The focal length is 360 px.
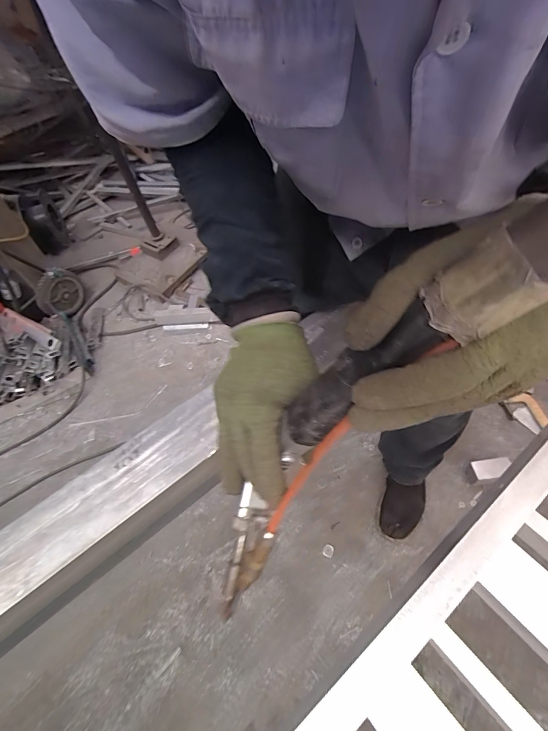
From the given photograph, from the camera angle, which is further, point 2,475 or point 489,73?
point 2,475

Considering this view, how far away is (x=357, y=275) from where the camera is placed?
0.523 meters

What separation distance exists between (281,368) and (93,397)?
113.3cm

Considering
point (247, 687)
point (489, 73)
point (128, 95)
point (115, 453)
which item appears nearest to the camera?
point (489, 73)

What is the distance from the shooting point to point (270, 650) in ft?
2.675

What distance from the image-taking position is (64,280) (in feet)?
4.679

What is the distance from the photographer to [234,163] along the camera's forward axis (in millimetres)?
333

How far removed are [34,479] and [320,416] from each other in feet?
3.907

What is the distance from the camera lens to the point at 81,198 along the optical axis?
1.898 m

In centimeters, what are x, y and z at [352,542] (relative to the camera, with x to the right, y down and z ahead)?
(20.4, 45.9, 92.5)

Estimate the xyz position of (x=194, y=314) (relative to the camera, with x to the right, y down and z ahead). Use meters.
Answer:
(-0.306, -0.196, 1.381)

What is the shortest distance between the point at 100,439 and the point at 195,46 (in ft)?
3.806

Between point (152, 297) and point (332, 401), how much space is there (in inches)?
54.41

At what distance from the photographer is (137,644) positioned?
85.1cm

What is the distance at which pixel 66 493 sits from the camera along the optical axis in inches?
19.70

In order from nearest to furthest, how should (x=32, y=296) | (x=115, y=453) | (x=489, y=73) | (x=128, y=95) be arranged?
(x=489, y=73) → (x=128, y=95) → (x=115, y=453) → (x=32, y=296)

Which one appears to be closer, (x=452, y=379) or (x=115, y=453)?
(x=452, y=379)

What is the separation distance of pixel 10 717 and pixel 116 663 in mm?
224

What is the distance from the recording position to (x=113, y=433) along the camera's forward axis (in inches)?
46.24

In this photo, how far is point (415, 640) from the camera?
0.315m

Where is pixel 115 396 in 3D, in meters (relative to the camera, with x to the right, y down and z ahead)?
(-0.552, 0.107, 1.248)

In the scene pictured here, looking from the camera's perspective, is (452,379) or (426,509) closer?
(452,379)

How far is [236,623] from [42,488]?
704mm
